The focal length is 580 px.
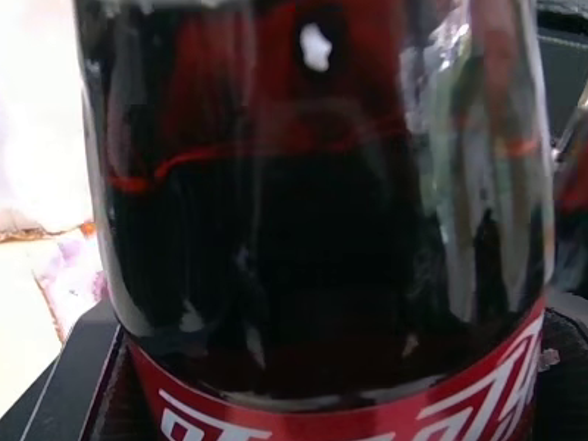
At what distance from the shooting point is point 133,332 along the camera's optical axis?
62mm

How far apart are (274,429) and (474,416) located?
0.020m

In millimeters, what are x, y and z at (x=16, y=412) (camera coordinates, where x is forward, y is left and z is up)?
(58, 30, -21)

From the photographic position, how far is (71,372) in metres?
0.063

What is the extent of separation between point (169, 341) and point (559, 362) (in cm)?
4.7

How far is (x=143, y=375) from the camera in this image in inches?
2.52

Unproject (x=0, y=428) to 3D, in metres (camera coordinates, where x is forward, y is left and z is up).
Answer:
(0.057, 0.031, -0.022)

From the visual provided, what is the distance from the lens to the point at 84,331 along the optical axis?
0.226 feet

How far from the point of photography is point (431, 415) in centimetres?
5.5

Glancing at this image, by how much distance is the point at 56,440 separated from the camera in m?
0.055

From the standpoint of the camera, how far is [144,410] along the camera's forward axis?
6.9 cm

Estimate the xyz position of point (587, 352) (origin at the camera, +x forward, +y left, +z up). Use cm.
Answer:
(6.8, -3.3, -1.5)

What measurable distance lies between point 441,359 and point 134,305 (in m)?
0.031

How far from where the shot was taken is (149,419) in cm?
6.9

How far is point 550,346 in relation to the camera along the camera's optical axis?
74 millimetres
